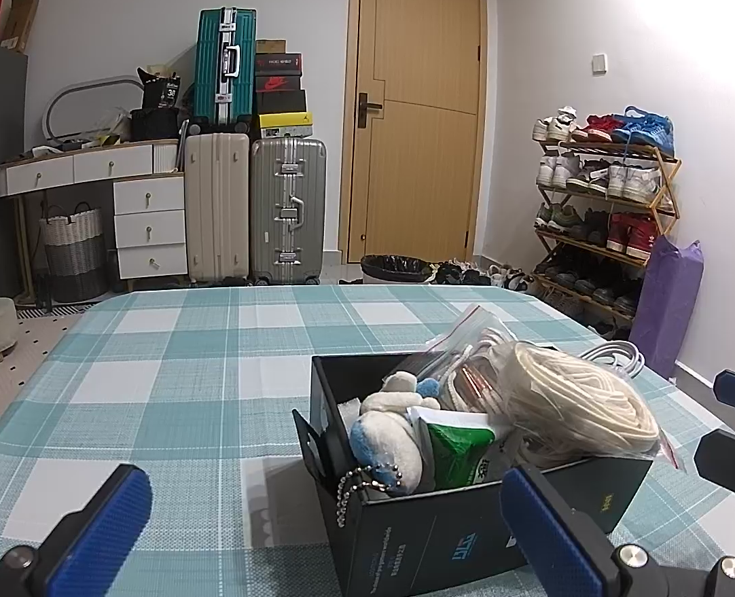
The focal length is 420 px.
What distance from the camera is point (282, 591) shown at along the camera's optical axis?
0.516ft

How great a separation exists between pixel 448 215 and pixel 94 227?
83.64 inches

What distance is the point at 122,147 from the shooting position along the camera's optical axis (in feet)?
5.17

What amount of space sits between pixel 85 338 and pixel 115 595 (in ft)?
1.11

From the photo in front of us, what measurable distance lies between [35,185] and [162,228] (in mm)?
710

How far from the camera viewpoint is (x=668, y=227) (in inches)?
51.45

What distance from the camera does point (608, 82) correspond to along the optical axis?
157.0 cm

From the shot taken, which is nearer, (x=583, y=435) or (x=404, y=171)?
(x=583, y=435)

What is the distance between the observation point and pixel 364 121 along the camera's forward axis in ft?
7.72

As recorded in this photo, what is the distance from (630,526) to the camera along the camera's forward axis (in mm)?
204

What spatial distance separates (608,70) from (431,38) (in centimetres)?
117.0

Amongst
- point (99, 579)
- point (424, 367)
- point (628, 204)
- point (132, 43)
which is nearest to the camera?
point (99, 579)

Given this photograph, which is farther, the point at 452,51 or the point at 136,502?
the point at 452,51

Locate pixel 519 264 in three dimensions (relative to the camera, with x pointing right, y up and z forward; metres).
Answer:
(0.932, 0.222, 2.443)

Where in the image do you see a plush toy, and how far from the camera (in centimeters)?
(388, 438), 15.1 centimeters

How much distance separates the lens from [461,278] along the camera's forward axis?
7.136 feet

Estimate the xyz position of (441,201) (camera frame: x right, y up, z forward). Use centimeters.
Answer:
(49.4, 64.4, 268.0)

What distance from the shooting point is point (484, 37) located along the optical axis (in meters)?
2.35
